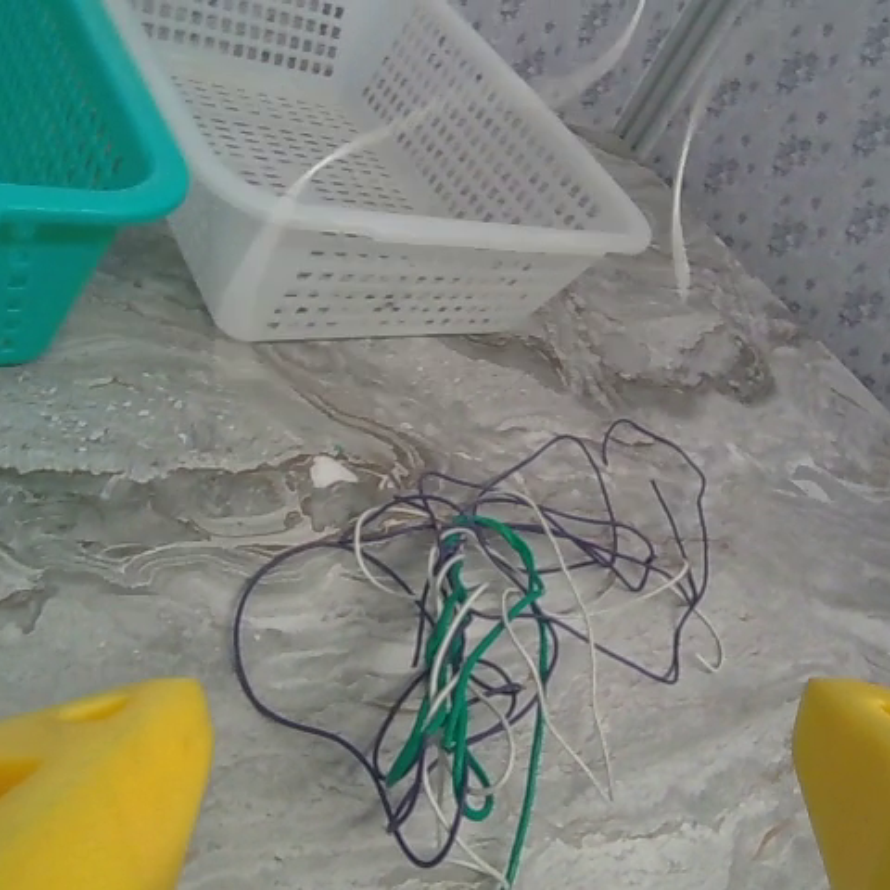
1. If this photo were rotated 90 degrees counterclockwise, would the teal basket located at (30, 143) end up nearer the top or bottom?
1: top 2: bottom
2: bottom
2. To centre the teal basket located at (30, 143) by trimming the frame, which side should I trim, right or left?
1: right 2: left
1: right
